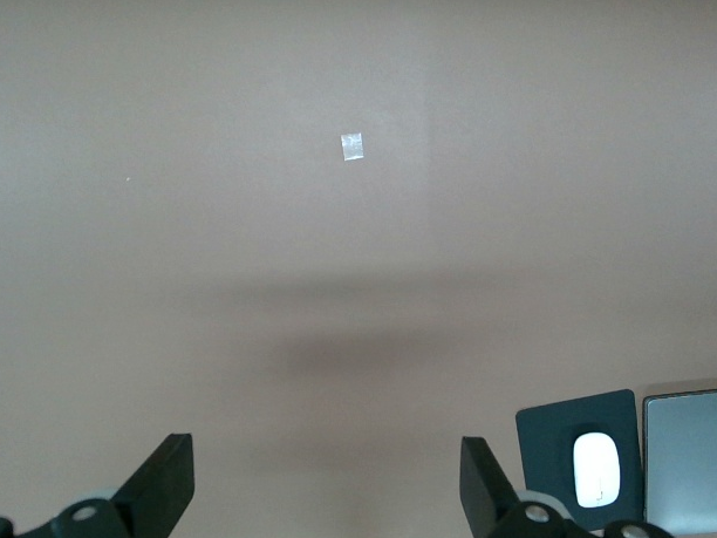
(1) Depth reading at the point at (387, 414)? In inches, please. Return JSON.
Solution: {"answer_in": 24.1}
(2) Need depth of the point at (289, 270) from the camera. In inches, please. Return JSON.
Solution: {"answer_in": 22.7}
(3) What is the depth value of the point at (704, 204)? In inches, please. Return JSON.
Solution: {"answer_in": 22.2}
